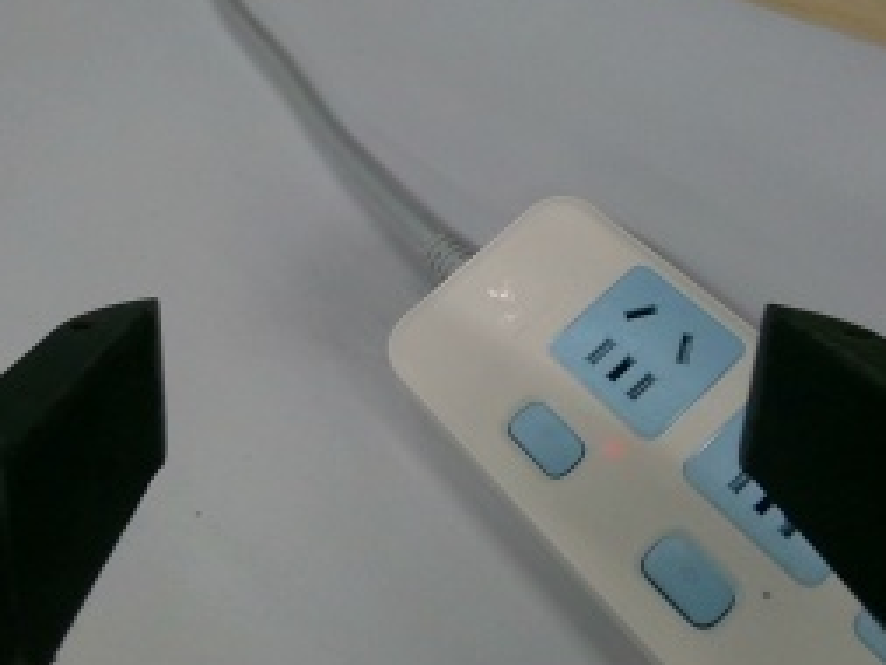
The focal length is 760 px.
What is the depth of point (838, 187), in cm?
22.1
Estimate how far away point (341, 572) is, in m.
0.206
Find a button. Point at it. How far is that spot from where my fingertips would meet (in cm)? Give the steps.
Where the fingertips would meet: at (437, 327), depth: about 11.2 cm
Button: at (544, 439), depth: about 18.1 cm
Forward = object depth - fingertip depth = 18.1 - 11.2 = 6.9 cm
Right of the fingertips: about 3.1 cm
Down from the fingertips: about 3.1 cm
Straight-line distance = sqrt(forward^2 + right^2 + down^2) = sqrt(6.9^2 + 3.1^2 + 3.1^2) = 8.2 cm
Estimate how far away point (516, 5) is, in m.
0.285
